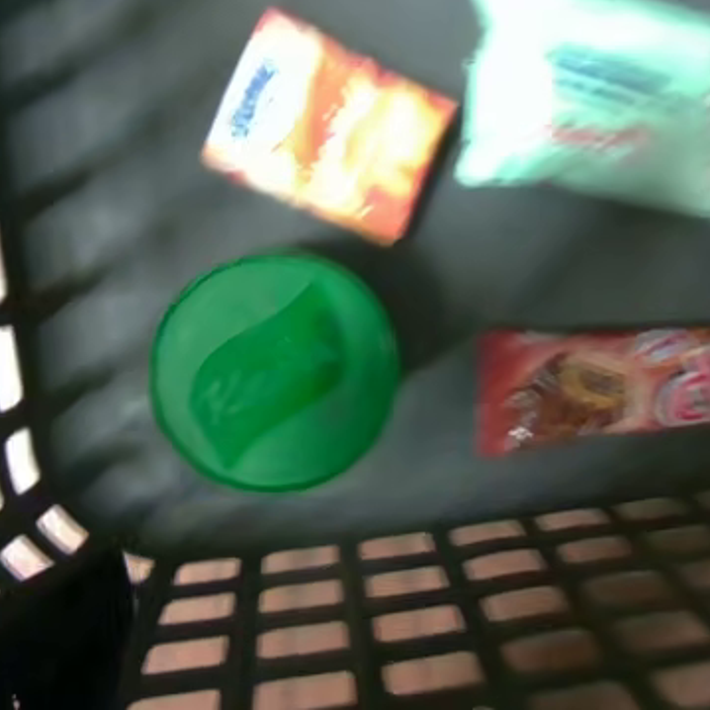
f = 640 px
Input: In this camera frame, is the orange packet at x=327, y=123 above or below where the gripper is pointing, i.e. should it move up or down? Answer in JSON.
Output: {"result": "up"}
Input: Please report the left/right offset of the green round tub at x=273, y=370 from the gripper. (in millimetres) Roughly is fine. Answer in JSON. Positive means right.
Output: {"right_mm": -40}
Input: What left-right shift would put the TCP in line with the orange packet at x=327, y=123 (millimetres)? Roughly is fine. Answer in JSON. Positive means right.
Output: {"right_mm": -33}
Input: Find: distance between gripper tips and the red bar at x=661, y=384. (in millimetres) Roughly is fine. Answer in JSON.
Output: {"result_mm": 198}
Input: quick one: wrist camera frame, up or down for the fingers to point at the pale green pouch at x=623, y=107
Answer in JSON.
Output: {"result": "up"}
